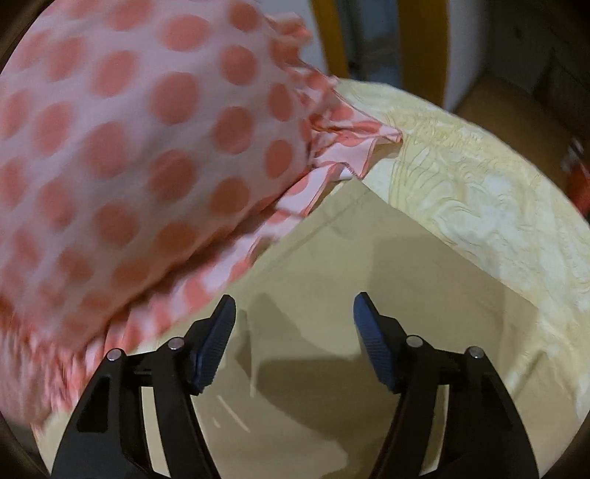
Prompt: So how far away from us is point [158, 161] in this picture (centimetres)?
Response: ~11.3 centimetres.

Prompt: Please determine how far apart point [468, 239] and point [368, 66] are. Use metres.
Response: ~1.190 metres.

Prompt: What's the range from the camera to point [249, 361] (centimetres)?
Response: ~14.5 centimetres.

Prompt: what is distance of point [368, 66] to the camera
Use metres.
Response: ~0.863 metres.

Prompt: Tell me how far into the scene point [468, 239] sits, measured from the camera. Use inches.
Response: ~5.7 inches.

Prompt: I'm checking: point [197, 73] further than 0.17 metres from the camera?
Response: No.

